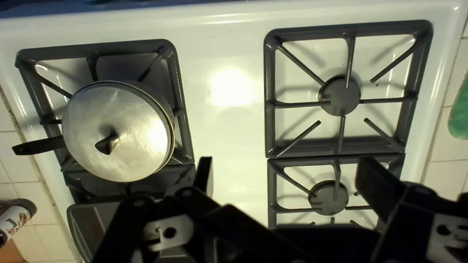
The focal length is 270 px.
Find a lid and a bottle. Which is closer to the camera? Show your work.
Lid: pixel (128, 149), depth ~ 39.7 cm
Bottle: pixel (16, 219), depth ~ 51.9 cm
Comparison: 39.7 < 51.9
Closer: lid
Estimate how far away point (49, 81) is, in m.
0.43
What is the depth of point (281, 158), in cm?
52.2
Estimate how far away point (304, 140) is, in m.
0.51
